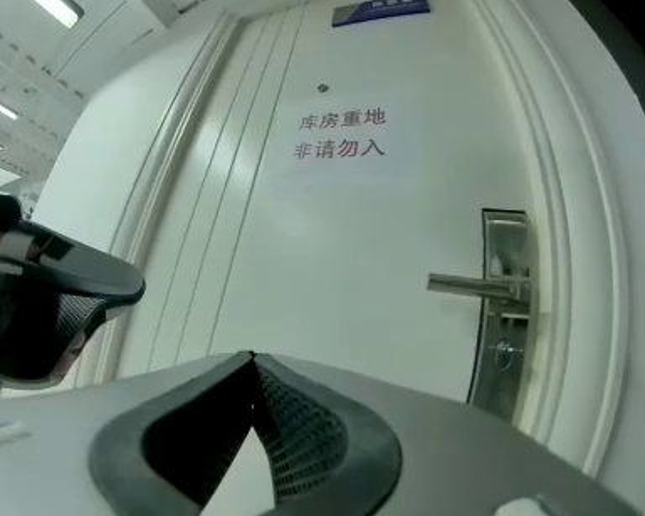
From this vantage point, how far off is the surface at x=212, y=377? Use mm. Reply in plain English.
Around 83 mm.

what is distance of the surface at x=163, y=91 to the camera
Use mm. Reply in plain English.
Looks like 707 mm.

From the surface at x=98, y=123, how far is the surface at x=343, y=116? Use mm. Reply in plain English.
About 1350 mm apart.

Out of the surface at x=98, y=123 and the surface at x=343, y=116, which is closer in? Reply in plain English.
That's the surface at x=343, y=116.

Report the depth value at the surface at x=190, y=14. Use mm. Reply in plain English.
Close to 992 mm.

